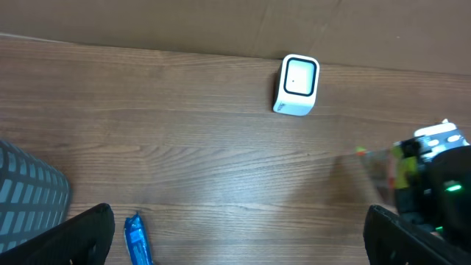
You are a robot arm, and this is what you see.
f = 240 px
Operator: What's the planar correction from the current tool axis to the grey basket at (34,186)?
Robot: left: 28.4 cm, down: 14.1 cm
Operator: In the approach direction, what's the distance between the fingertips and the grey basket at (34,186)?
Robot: 19.3 cm
